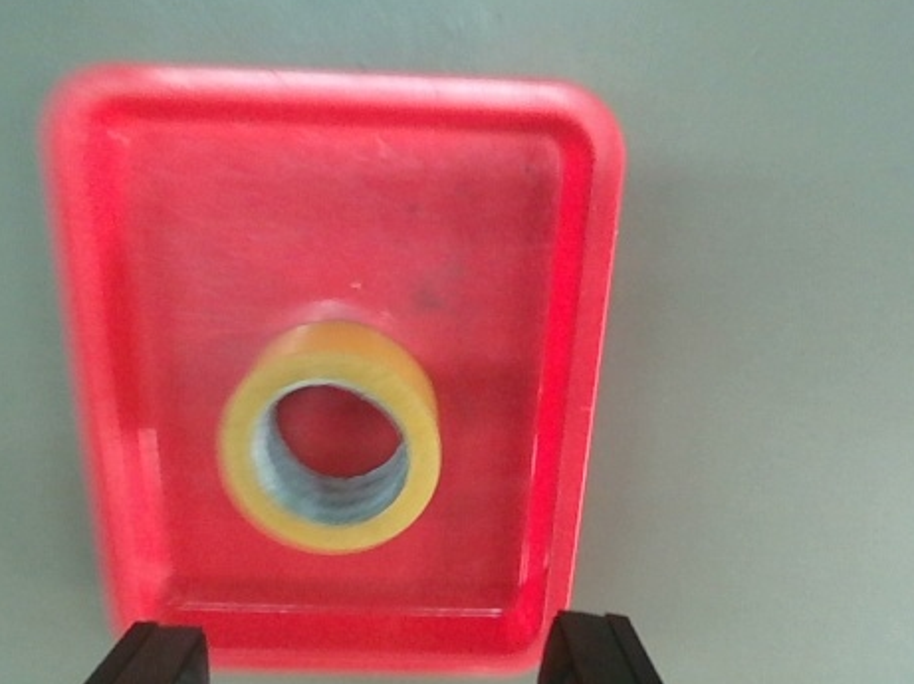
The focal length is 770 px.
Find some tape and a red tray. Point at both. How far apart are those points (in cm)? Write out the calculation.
Tape: pixel (312, 510), depth ~ 41.3 cm
Red tray: pixel (236, 207), depth ~ 38.6 cm
Gap in the image plane ~ 16.1 cm
Depth gap = 41.3 - 38.6 = 2.7 cm
Straight-line distance = sqrt(gap in the image plane**2 + depth gap**2) = sqrt(16.1**2 + 2.7**2) = 16.3 cm
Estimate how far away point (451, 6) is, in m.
0.354
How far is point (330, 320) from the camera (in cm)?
41.1
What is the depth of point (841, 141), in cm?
37.9
